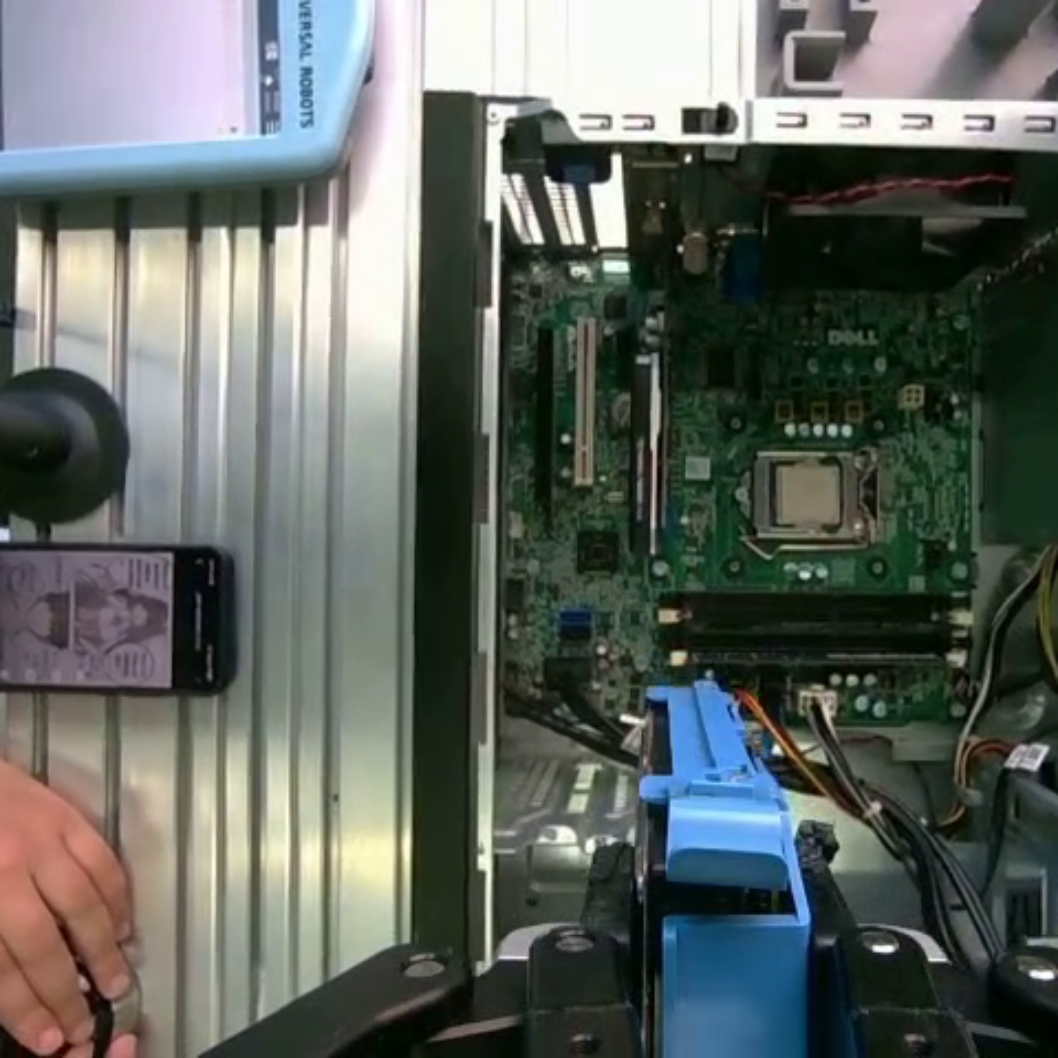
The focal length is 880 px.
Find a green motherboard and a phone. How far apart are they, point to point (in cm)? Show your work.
Green motherboard: at (805, 479), depth ≈ 45.0 cm
Phone: at (67, 618), depth ≈ 45.5 cm
Offset in the image plane ≈ 39.4 cm
Depth offset = 45.5 - 45.0 = 0.5 cm
Straight-line distance = √(offset in the image plane² + depth offset²) = √(39.4² + 0.5²) = 39.4 cm
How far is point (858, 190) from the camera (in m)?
0.31
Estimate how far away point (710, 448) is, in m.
0.46
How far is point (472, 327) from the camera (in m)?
0.30
